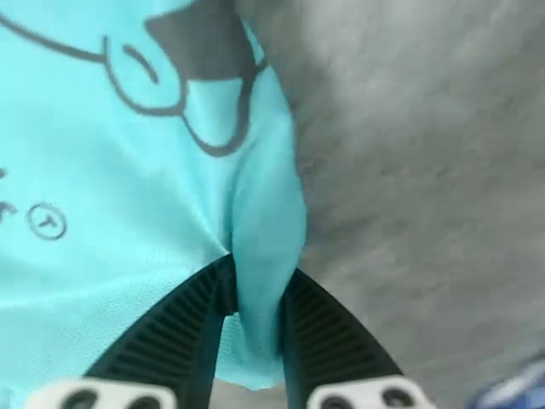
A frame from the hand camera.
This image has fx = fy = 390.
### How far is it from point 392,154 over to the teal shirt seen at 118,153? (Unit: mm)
95 mm

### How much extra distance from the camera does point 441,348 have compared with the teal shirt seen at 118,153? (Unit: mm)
43 mm

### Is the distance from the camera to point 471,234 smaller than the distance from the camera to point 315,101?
no

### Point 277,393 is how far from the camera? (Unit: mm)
179 mm

